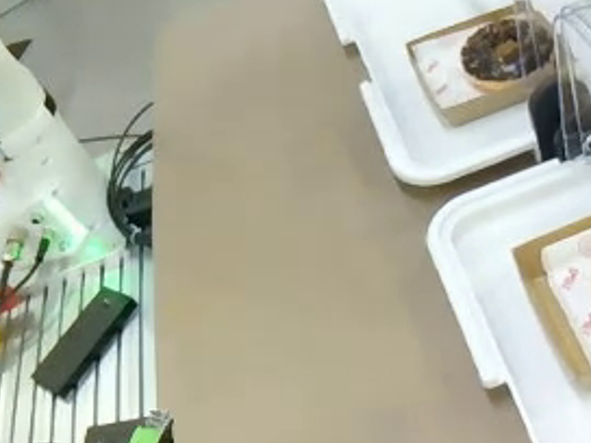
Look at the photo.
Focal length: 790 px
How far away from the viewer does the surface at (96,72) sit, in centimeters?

~307 cm.

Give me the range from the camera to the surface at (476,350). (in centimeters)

~53 cm.

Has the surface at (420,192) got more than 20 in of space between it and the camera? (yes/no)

Yes.

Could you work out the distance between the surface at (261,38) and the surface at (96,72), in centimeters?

~224 cm.

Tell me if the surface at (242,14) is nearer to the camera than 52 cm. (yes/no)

No.

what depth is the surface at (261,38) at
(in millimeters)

~997 mm.

